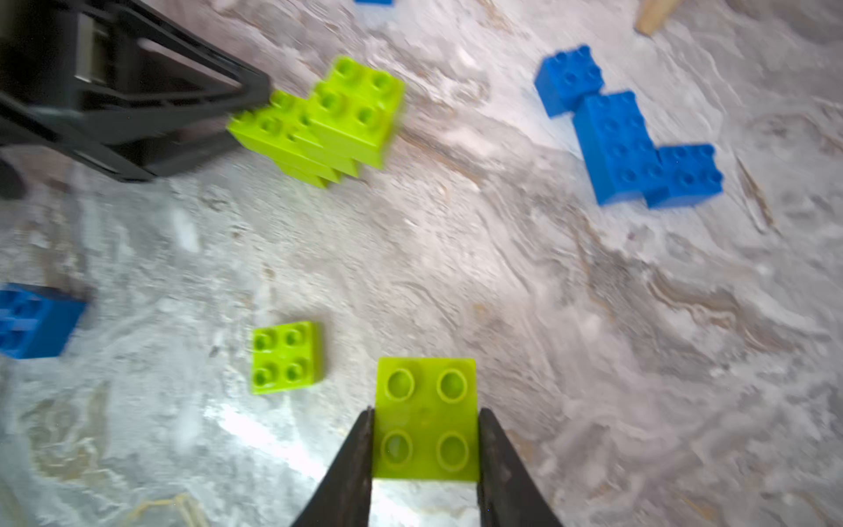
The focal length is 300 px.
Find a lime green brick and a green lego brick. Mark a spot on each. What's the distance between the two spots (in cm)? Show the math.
Lime green brick: pixel (355, 103), depth ≈ 12.6 cm
Green lego brick: pixel (426, 445), depth ≈ 8.6 cm
Gap in the image plane ≈ 11.6 cm
Depth gap = 12.6 - 8.6 = 4.0 cm
Straight-line distance = √(gap in the image plane² + depth gap²) = √(11.6² + 4.0²) = 12.3 cm
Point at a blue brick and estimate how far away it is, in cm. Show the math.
Position in the image: (569, 77)
Opposite edges: (557, 53), (578, 104)
Size in pixels = √((578 - 557)² + (104 - 53)²) = 55 px
Real size ≈ 3.5 cm
Depth = focal length · real size / size in pixels = 300 · 3.5 / 55 = 19.1 cm
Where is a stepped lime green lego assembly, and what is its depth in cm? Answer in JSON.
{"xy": [332, 130], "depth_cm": 12.5}
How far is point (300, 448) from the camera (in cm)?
16.5
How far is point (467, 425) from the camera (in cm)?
8.7
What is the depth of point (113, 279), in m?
0.19
